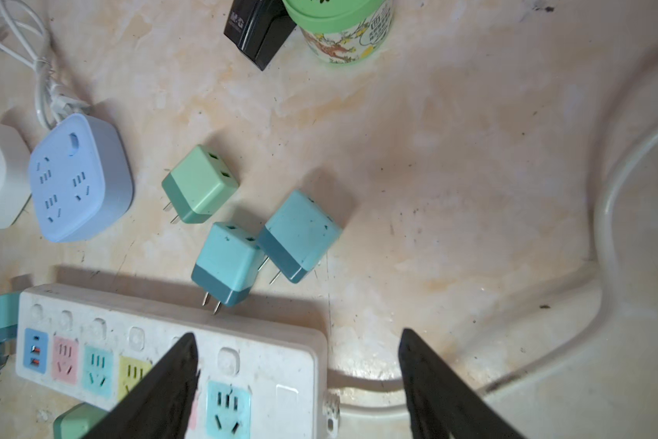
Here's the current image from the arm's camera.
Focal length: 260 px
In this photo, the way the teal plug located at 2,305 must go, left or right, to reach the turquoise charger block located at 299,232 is right.
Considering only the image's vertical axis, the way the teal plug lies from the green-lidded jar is down.
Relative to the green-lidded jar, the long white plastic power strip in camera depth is farther.
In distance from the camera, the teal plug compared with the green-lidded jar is farther.
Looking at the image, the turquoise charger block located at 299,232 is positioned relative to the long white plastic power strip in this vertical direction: up.
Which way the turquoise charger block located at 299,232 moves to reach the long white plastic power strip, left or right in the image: left.
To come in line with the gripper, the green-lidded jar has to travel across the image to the left.
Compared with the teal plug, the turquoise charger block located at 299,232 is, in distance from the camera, closer.
